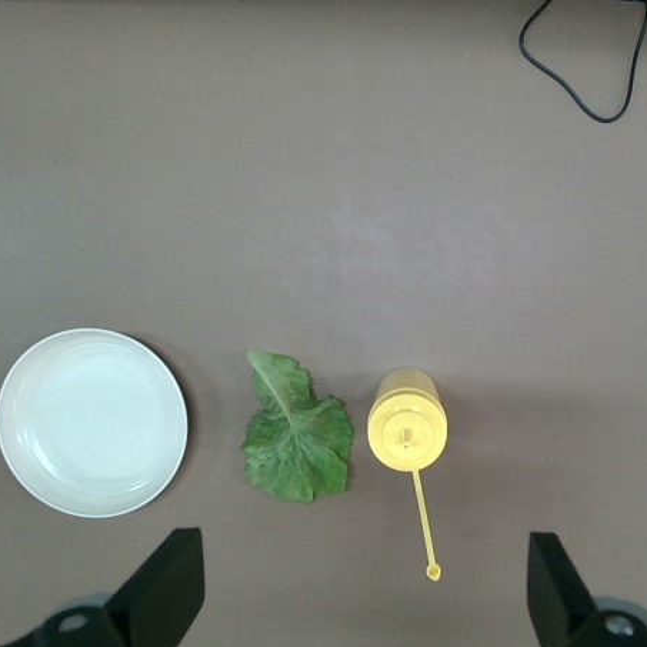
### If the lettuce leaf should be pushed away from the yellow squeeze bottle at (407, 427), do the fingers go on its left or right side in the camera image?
Right

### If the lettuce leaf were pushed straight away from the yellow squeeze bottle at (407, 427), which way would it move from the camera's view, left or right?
Left

